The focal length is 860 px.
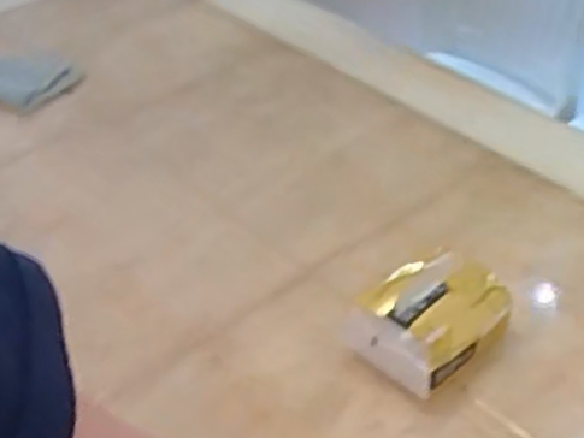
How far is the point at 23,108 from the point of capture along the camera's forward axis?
4.147 feet

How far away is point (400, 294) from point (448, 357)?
0.245 ft

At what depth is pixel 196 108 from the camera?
1212 millimetres

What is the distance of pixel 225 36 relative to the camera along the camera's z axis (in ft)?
4.58

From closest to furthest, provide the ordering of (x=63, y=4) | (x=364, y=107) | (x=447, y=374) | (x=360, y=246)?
(x=447, y=374) < (x=360, y=246) < (x=364, y=107) < (x=63, y=4)

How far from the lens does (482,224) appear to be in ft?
3.11

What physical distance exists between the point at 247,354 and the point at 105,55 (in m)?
0.71

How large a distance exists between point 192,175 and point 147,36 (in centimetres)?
45.5

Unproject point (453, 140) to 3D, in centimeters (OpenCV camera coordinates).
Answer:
(20.2, -9.9, 107.2)

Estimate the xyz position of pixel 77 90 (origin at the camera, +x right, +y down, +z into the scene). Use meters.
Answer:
(-0.318, -0.191, 1.280)

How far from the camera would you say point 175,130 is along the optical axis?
1175 mm

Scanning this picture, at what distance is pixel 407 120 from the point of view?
113.6 cm

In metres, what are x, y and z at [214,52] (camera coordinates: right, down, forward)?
(-0.124, -0.268, 1.378)

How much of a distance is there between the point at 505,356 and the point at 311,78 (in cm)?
59.7

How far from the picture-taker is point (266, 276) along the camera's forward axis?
923 millimetres

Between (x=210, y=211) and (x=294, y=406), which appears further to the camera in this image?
(x=210, y=211)

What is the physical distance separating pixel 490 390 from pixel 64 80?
2.711 feet

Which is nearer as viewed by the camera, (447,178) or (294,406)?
(294,406)

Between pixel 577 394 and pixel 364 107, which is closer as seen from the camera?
pixel 577 394

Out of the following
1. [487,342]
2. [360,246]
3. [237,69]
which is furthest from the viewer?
[237,69]

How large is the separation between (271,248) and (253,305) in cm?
9.6

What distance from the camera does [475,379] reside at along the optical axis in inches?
30.31

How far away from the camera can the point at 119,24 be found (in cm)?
147.8
